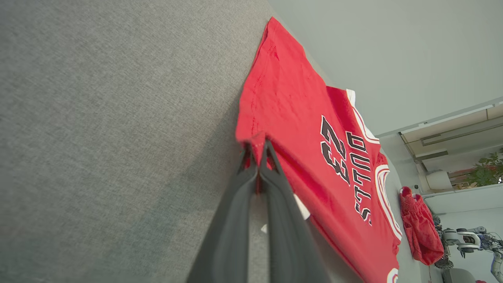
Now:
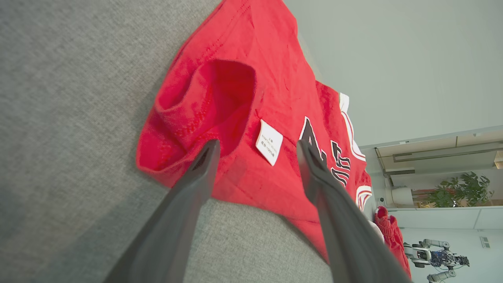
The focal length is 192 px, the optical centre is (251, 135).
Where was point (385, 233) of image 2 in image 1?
[411, 209]
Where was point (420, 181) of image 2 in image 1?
[455, 162]
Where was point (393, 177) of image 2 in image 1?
[425, 161]
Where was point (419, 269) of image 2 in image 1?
[467, 254]
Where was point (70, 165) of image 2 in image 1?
[194, 162]
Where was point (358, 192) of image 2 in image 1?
[377, 171]
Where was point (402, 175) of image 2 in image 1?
[435, 159]
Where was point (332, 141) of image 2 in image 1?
[346, 131]
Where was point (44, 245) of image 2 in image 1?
[188, 204]
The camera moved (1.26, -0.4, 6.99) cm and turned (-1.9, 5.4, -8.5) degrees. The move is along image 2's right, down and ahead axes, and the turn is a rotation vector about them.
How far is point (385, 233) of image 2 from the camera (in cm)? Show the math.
Match in image 1: (411, 209)
Lens distortion: too large to triangulate
Depth by eye ≈ 41.5 cm
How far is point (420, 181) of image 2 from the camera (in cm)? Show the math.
Match in image 1: (455, 162)
Lens distortion: too large to triangulate
Depth by eye ≈ 341.8 cm
